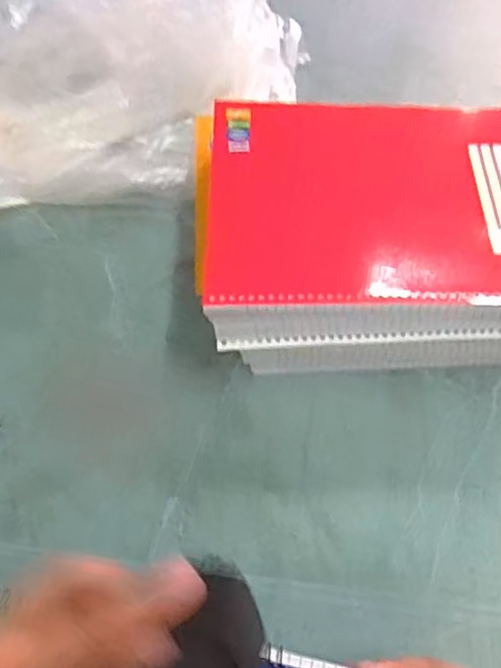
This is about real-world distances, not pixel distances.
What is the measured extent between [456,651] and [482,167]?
346mm

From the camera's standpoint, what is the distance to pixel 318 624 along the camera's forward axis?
354 mm

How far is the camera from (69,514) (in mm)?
400

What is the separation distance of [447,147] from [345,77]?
0.288 meters

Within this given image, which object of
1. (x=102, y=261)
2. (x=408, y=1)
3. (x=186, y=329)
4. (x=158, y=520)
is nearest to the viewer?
(x=158, y=520)

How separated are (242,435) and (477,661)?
0.716ft

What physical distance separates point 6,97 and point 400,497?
1.784 ft

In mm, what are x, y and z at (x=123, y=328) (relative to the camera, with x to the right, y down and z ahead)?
(-105, -2, 497)

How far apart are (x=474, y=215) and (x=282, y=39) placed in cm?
36.0

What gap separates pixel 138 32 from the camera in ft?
2.172

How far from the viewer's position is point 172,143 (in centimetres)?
55.6

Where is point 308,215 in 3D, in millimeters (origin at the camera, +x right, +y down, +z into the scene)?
(44, -85, 446)

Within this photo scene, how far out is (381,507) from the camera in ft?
1.306

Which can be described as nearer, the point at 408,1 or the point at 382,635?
the point at 382,635

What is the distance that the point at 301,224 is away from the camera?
440mm

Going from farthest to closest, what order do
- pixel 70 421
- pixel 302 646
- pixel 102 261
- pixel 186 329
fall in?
pixel 102 261 > pixel 186 329 > pixel 70 421 > pixel 302 646

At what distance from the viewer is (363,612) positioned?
1.171ft

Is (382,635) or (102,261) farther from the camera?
(102,261)

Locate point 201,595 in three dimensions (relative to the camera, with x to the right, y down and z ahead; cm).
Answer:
(-2.0, 10.7, 22.6)

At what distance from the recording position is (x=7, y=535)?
39.3cm

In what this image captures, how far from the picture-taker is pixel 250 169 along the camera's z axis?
1.512 feet

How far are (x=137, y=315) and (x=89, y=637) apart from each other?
12.75 inches

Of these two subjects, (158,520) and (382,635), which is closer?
(382,635)
